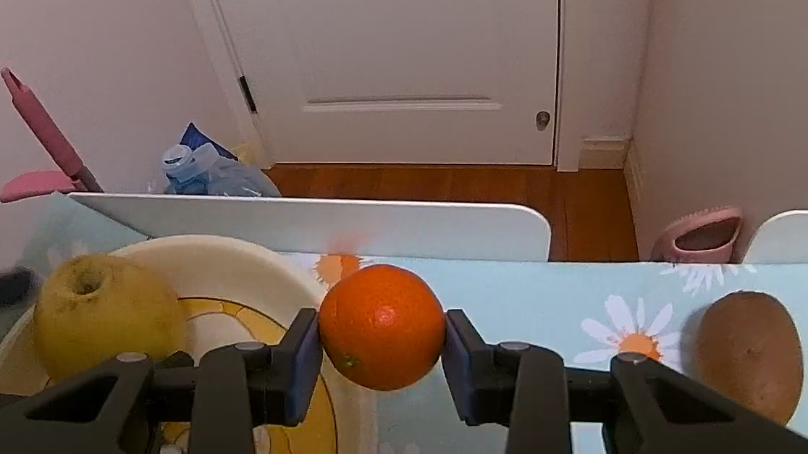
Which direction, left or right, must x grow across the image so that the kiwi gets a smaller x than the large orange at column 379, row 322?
left

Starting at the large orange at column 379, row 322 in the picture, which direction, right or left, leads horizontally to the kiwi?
right

